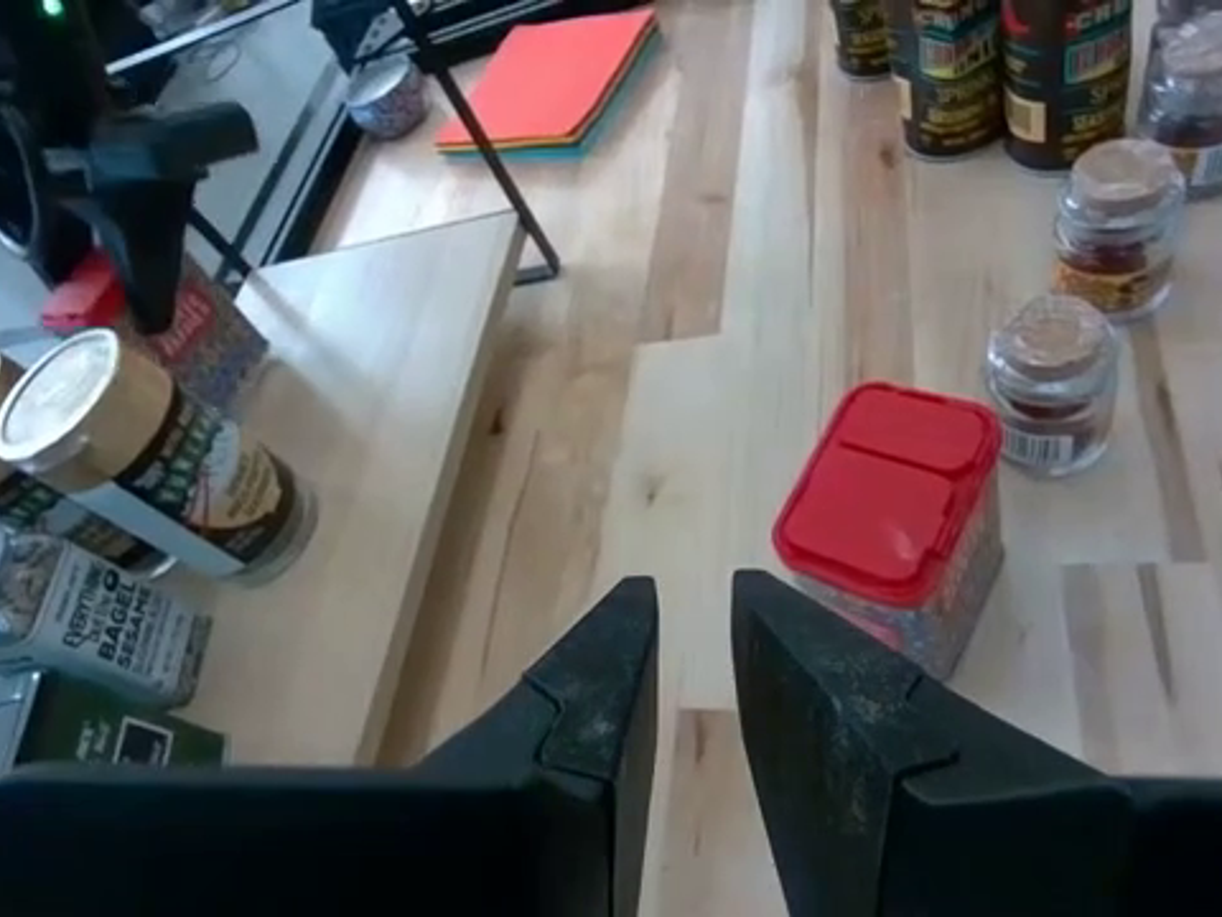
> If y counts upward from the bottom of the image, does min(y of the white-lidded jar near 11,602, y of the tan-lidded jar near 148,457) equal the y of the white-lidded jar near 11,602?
yes
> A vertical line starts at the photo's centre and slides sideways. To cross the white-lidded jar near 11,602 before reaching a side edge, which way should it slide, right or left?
left
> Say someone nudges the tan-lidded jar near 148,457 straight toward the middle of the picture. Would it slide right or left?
right
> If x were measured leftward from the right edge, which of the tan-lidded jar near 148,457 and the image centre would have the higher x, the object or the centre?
the object
